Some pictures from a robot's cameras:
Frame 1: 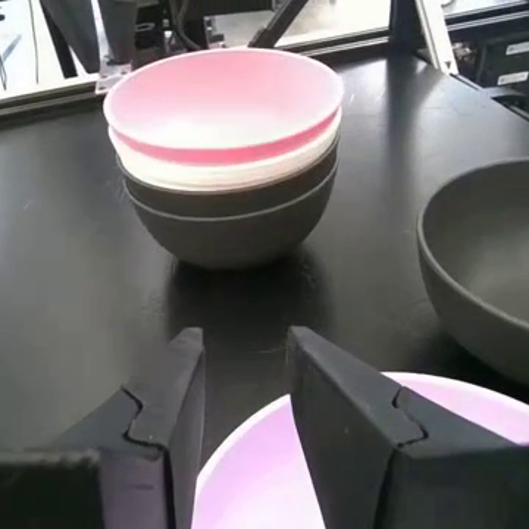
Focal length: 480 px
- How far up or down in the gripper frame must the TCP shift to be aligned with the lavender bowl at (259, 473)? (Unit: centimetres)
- 8 centimetres down.
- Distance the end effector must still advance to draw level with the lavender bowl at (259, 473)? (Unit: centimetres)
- Roughly 5 centimetres.
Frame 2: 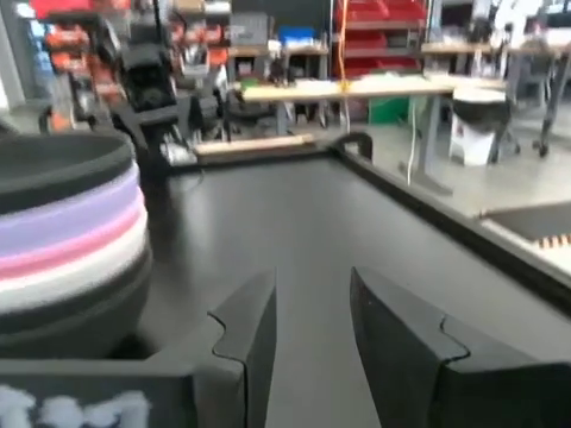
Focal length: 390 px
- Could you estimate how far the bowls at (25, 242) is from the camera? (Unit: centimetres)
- Roughly 20 centimetres.
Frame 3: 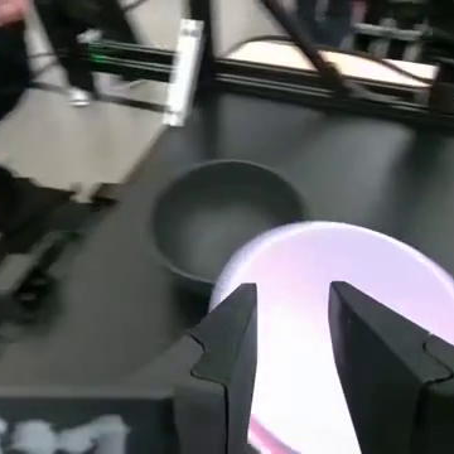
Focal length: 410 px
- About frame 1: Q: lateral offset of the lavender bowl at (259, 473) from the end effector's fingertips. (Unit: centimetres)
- 1 centimetre to the right.
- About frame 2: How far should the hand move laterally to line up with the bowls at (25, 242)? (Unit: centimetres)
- 14 centimetres to the left.
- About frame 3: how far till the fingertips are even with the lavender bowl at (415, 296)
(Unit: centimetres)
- Roughly 13 centimetres.
